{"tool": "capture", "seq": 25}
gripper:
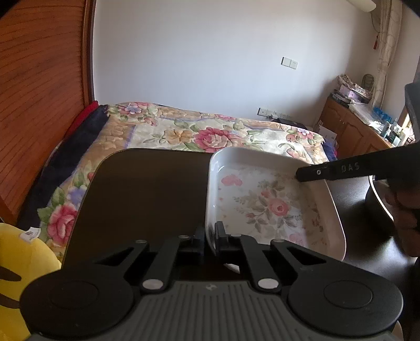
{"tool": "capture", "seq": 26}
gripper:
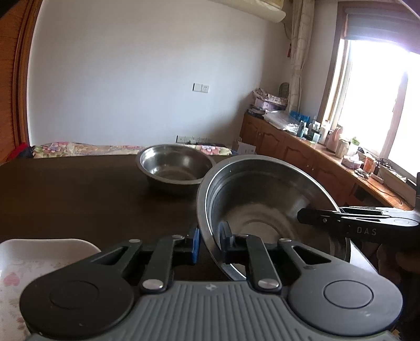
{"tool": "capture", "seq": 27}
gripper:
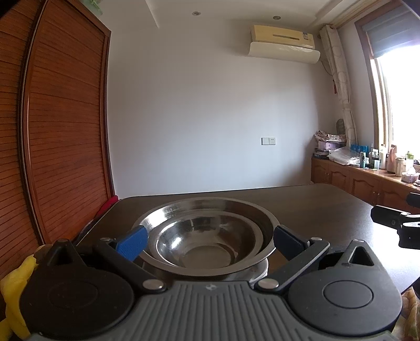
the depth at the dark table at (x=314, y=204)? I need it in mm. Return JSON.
{"value_mm": 423}

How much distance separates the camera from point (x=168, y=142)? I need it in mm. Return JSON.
{"value_mm": 2052}

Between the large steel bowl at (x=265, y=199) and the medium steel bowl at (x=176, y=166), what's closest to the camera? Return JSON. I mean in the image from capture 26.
{"value": "large steel bowl"}

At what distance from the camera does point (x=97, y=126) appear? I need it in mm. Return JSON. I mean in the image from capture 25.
{"value_mm": 737}

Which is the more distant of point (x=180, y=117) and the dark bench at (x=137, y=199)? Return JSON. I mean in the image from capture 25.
{"value": "point (x=180, y=117)"}

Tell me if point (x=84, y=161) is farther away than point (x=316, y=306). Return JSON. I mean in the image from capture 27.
{"value": true}

